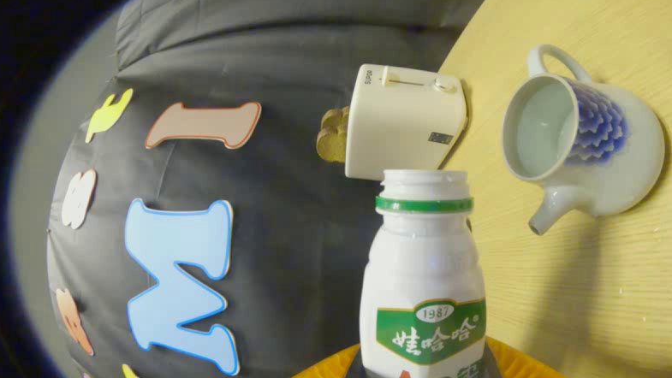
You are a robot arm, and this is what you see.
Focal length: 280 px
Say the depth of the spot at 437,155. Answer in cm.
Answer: 44.1 centimetres
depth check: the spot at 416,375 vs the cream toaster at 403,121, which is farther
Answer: The cream toaster at 403,121
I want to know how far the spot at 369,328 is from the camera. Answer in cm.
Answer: 8.9 centimetres
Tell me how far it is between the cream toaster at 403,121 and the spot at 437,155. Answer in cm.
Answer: 10.2 centimetres
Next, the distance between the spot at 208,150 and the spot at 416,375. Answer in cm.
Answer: 63.0 centimetres
